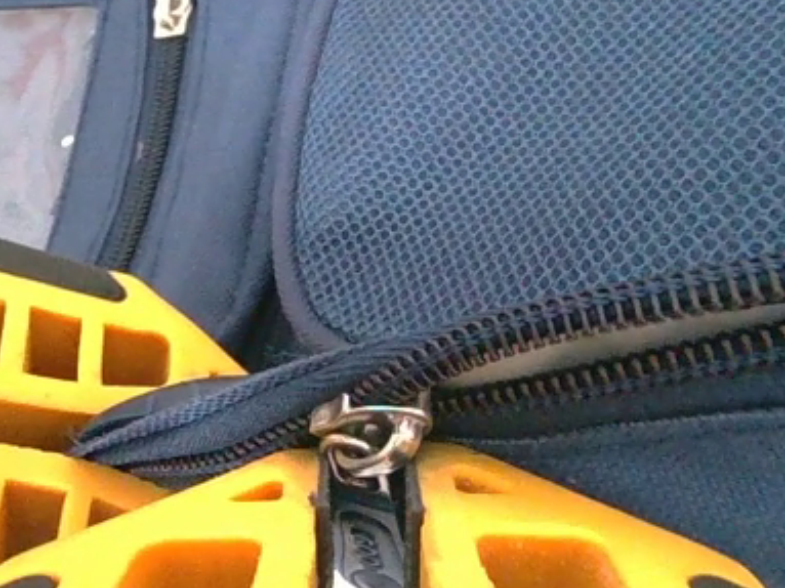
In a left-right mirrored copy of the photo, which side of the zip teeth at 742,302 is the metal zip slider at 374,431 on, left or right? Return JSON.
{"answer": "right"}
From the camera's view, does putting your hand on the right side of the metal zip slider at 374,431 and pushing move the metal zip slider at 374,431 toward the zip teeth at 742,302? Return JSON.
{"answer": "no"}
